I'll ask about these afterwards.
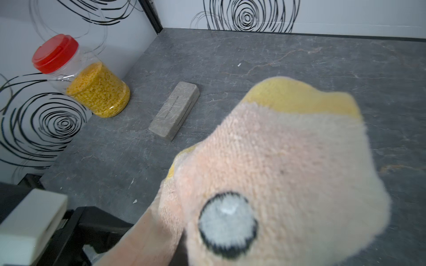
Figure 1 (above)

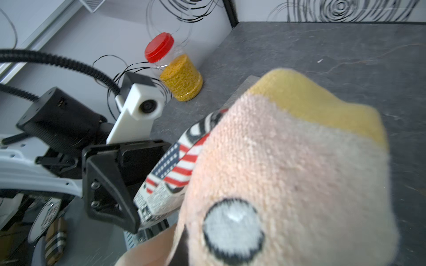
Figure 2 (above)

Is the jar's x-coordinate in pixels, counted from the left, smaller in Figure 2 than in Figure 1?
no
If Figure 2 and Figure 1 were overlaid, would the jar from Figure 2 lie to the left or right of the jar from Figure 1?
right
